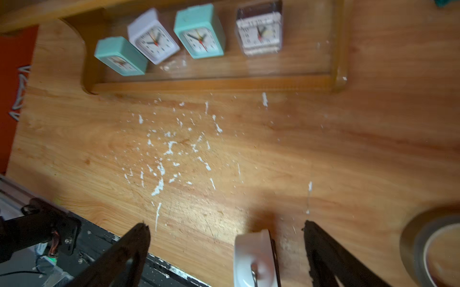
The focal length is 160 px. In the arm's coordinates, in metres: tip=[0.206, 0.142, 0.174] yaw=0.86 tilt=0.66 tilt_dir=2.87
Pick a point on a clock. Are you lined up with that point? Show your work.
Clock: at (151, 37)
Spot straight below the gripper: (259, 188)
Gap right in the picture ≈ -0.165 m
Gap up in the picture ≈ 0.230 m
Picture right, in the arm's axes = (cos(yaw), sin(yaw)) = (cos(0.86), sin(0.86)) = (0.652, 0.758)
Picture up, in the arm's axes = (-sin(yaw), cos(yaw)) = (-0.758, 0.652)
Move = gap right × picture right + gap up × picture up = -0.165 × (0.652, 0.758) + 0.230 × (-0.758, 0.652) = (-0.282, 0.025) m
Goal = tip + move = (0.206, 0.142) + (-0.282, 0.025) = (-0.076, 0.167) m
Distance to move = √((-0.282)² + 0.025²) = 0.283 m
Lined up (within 0.02 m)? 0.283 ≥ 0.02, so no
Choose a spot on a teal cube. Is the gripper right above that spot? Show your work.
Teal cube: at (115, 52)
Spot straight below the gripper: (259, 188)
Gap right in the picture ≈ -0.225 m
Gap up in the picture ≈ 0.209 m
Picture right, in the arm's axes = (cos(yaw), sin(yaw)) = (cos(0.86), sin(0.86)) = (0.652, 0.758)
Picture up, in the arm's axes = (-sin(yaw), cos(yaw)) = (-0.758, 0.652)
Move = gap right × picture right + gap up × picture up = -0.225 × (0.652, 0.758) + 0.209 × (-0.758, 0.652) = (-0.305, -0.034) m
Goal = tip + move = (0.206, 0.142) + (-0.305, -0.034) = (-0.099, 0.108) m
Distance to move = √((-0.305)² + (-0.034)²) = 0.307 m
Lined up (within 0.02 m)? 0.307 ≥ 0.02, so no
